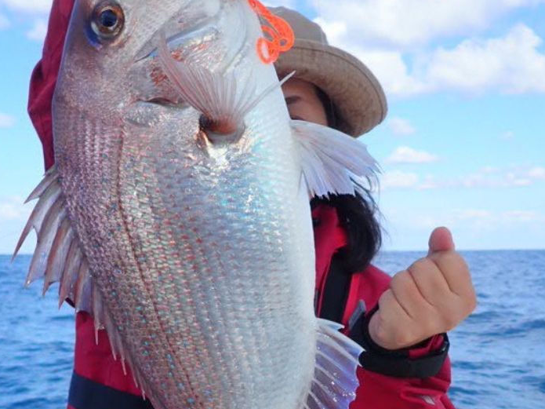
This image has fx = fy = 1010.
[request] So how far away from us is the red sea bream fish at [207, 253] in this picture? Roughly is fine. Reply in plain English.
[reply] Roughly 74 centimetres from the viewpoint.
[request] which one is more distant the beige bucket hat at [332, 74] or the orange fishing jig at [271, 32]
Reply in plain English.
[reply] The beige bucket hat sits farther back.
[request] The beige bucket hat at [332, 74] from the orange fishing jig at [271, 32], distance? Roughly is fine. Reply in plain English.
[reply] They're about 20 centimetres apart.
